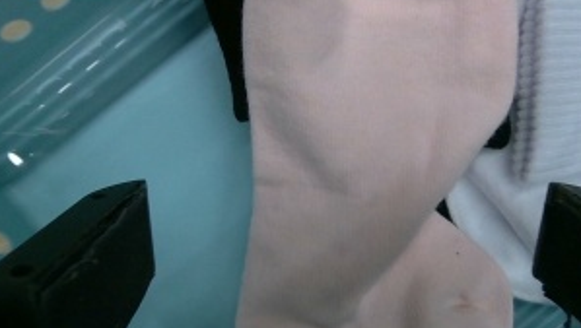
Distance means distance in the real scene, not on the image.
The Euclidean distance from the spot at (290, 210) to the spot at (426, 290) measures 5.2 centimetres.
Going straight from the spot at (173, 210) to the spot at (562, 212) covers 11.7 centimetres.
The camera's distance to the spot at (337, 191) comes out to 12.4 centimetres.
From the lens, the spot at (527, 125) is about 12.9 centimetres away.
